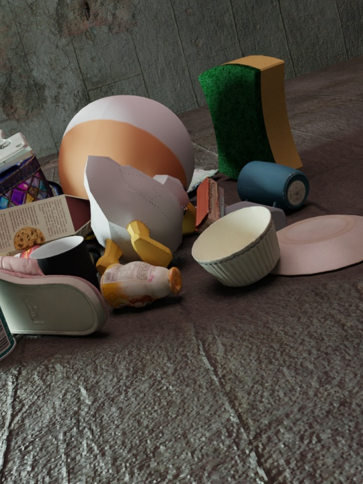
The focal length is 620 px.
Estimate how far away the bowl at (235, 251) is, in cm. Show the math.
Opposite edges: (191, 249), (280, 249)
Actual span: about 11.7 cm
Span in pixels = 280 - 191 = 89 px
Distance = focal length * actual span / span in pixels = 620 * 11.7 / 89 = 81.5 cm
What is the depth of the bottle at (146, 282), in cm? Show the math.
Opposite edges: (100, 286), (182, 282)
Actual span: about 11.1 cm
Span in pixels = sqrt((182 - 100)^2 + (286 - 282)^2) = 82 px
Distance = focal length * actual span / span in pixels = 620 * 11.1 / 82 = 83.9 cm
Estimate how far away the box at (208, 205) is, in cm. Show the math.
Opposite edges: (206, 178), (205, 229)
Actual span: about 8.4 cm
Span in pixels = sqrt((206 - 205)^2 + (229 - 178)^2) = 51 px
Distance = focal length * actual span / span in pixels = 620 * 8.4 / 51 = 102.1 cm
